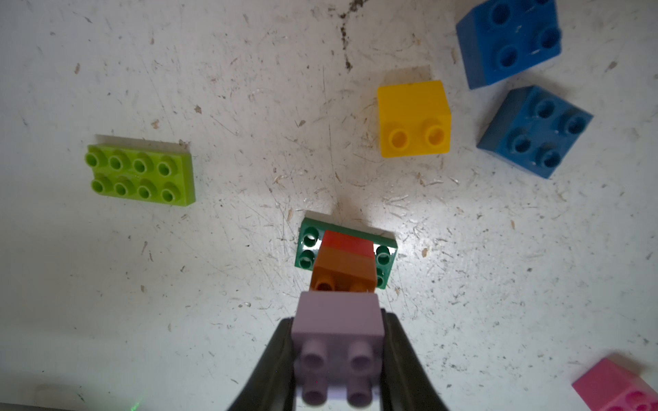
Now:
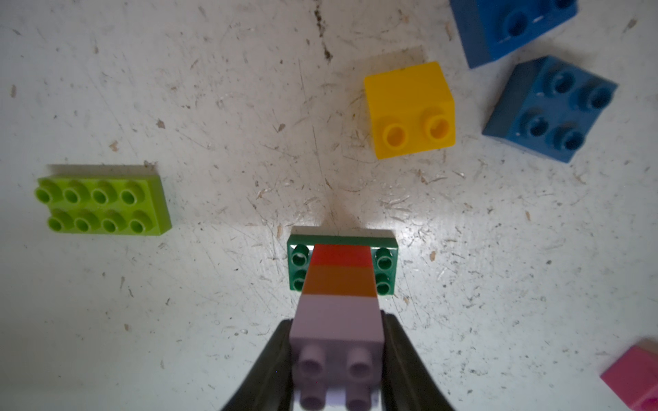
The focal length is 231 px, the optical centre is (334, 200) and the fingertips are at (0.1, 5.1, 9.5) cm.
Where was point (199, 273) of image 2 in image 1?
[214, 245]
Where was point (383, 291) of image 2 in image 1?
[379, 284]
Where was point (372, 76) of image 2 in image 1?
[385, 87]
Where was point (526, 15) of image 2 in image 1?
[517, 51]
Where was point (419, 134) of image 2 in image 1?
[419, 140]
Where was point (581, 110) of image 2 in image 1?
[559, 134]
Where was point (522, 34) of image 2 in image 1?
[513, 65]
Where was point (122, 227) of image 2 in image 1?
[154, 195]
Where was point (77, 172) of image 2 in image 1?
[120, 143]
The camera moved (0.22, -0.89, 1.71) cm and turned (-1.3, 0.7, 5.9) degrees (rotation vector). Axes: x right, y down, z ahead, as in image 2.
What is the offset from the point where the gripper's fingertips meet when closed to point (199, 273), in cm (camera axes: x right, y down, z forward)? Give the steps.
Same point in image 1: (214, 245)
Lens distortion: small, but non-square pixels can throw off triangulation
Depth ≈ 15.2 cm
Right of the camera ≈ -8.9 cm
Down from the camera ≈ 4.5 cm
Offset = (right, down, depth) - fingertips = (-8.9, 4.5, 15.2) - (0.1, 5.1, 9.5) = (-9.0, -0.6, 5.7) cm
Between the fingers? no
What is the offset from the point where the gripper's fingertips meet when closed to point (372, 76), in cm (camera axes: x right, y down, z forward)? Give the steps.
Same point in image 1: (385, 87)
Lens distortion: small
Without the rotation = (385, 87) rotated by (1.3, -0.7, -5.9) degrees = (370, 76)
Parallax in x = 370 - 372 = -2 px, too small to triangulate
Depth ≈ 10.3 cm
Right of the camera ≈ 1.7 cm
Down from the camera ≈ -5.2 cm
Offset = (right, down, depth) - fingertips = (1.7, -5.2, 10.3) - (0.1, 5.1, 9.5) = (1.6, -10.3, 0.8) cm
Between the fingers? no
